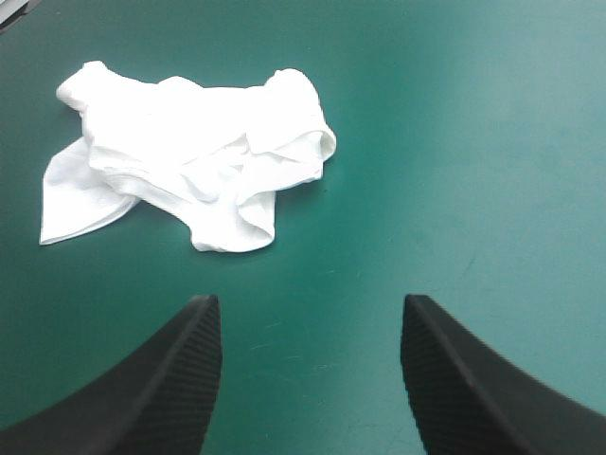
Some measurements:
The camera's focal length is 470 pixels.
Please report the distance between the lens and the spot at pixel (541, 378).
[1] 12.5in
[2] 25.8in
1
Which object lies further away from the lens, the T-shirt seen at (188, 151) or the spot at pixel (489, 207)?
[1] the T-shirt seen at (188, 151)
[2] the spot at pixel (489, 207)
1
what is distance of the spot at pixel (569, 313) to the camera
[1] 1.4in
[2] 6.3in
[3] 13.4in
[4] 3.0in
3
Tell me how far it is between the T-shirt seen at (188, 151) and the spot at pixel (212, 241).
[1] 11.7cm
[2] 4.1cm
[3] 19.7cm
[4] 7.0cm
1
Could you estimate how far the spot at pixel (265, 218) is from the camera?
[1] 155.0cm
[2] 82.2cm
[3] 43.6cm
3
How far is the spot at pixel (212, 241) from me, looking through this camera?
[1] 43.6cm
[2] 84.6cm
1
